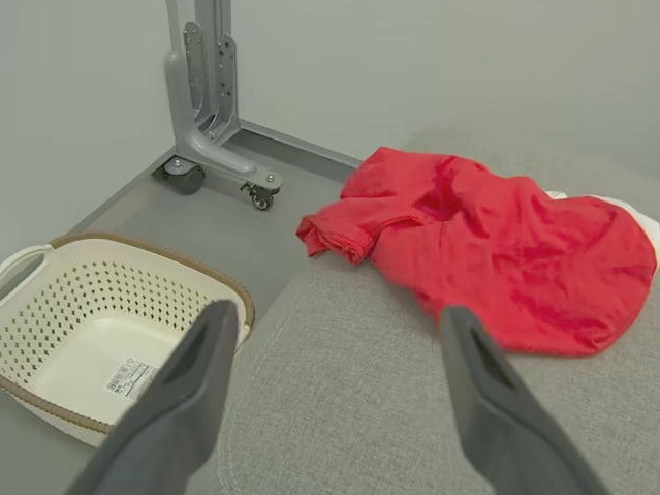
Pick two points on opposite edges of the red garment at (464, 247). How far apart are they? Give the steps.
Real size: about 23.6 cm
Endpoints: (327, 206), (644, 301)
Size in pixels = sqrt((644 - 327)^2 + (301 - 206)^2) = 331 px
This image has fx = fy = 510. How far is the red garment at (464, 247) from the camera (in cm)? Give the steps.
Distance from the camera = focal length * real size / size in pixels = 510 * 23.6 / 331 = 36.4 cm
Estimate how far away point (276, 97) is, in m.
0.907
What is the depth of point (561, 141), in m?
0.763
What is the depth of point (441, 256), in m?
0.334
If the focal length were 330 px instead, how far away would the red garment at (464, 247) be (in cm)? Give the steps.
Distance from the camera = focal length * real size / size in pixels = 330 * 23.6 / 331 = 23.5 cm
